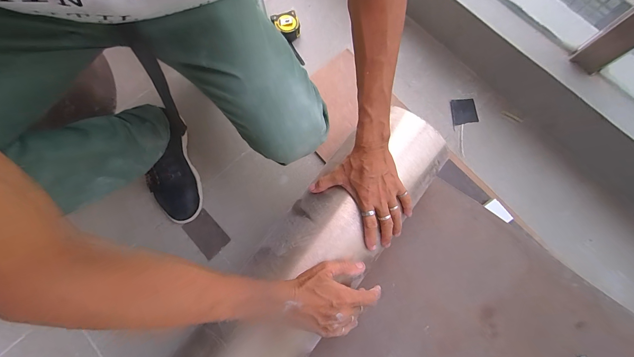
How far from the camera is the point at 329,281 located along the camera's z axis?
0.383m

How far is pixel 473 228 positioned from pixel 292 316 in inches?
16.93

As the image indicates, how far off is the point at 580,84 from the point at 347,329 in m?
0.680

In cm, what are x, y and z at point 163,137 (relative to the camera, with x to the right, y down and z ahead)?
(-29.9, -8.1, 51.9)

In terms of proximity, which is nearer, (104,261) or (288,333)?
(104,261)

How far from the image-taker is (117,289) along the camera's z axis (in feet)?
0.689

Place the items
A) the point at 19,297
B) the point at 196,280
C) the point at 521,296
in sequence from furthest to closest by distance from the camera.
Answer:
1. the point at 521,296
2. the point at 196,280
3. the point at 19,297

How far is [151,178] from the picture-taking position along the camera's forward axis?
591 mm

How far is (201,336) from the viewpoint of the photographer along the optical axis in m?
0.419

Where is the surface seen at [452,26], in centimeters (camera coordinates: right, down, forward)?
(33.9, -37.9, 66.6)

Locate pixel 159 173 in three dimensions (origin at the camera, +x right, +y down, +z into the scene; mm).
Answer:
(-349, -10, 587)

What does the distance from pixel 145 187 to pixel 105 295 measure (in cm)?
47.1

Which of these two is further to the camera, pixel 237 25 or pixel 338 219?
pixel 338 219

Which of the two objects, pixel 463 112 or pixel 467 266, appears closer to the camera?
pixel 467 266

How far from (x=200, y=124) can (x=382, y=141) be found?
1.484ft

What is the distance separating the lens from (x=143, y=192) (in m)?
0.606

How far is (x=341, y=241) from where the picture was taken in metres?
0.430

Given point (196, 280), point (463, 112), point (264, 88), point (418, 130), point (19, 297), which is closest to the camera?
point (19, 297)

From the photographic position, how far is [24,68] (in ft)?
1.011

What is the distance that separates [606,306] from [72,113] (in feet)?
3.853

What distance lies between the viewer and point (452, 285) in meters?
0.548

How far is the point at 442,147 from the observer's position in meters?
0.482

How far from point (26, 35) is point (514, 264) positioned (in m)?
0.863
